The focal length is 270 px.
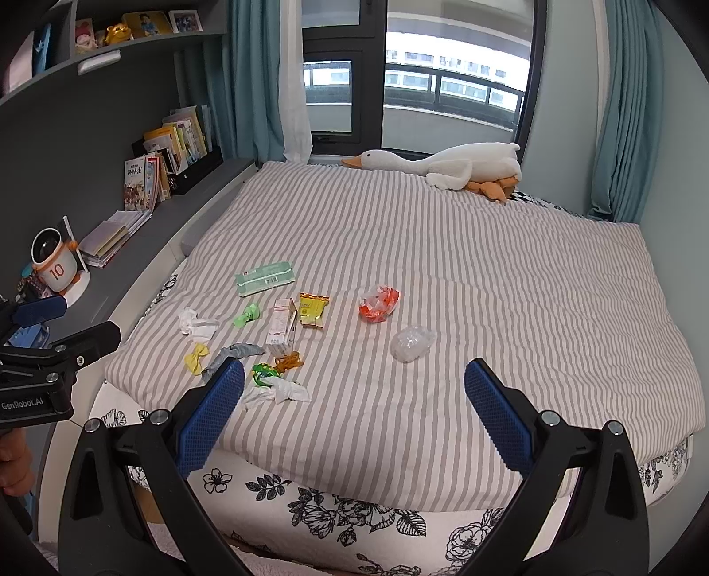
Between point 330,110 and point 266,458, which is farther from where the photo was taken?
point 330,110

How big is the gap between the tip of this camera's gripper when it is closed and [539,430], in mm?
89

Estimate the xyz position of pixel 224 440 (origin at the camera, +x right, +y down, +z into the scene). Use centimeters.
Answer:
(-22.2, 26.8, 37.7)

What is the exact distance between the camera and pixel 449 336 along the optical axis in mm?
571

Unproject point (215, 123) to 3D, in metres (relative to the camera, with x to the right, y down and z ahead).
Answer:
(-0.660, -0.770, 1.015)

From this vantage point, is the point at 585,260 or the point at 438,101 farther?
the point at 438,101

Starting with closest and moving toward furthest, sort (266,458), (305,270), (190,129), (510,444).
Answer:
(510,444), (266,458), (305,270), (190,129)

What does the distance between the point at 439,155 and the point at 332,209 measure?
0.558m

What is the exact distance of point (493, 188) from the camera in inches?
38.23

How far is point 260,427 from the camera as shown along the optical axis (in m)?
0.395

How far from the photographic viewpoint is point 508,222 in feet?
2.834

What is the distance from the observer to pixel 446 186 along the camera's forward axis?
0.984 meters

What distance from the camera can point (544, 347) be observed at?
546 mm

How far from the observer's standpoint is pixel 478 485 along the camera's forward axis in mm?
329

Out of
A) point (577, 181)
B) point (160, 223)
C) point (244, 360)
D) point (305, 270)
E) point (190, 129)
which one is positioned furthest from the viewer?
point (577, 181)

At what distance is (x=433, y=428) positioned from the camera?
413 mm

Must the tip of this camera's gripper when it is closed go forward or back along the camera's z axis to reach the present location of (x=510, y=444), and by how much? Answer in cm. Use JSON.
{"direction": "back", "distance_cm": 6.0}

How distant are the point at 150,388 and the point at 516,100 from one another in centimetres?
177.4

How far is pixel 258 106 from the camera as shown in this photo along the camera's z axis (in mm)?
943

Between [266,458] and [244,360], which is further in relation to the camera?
[244,360]

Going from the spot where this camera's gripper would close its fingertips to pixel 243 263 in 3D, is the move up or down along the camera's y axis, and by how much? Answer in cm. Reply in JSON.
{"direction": "up", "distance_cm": 9.4}

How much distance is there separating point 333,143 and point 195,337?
3.809ft

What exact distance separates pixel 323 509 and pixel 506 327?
0.564 metres

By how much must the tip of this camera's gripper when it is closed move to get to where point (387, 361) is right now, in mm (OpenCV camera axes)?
(68, 119, 408)

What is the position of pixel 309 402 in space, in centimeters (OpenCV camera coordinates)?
(-7.8, 20.7, 44.6)

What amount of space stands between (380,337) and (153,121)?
1315 millimetres

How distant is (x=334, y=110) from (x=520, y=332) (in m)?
1.298
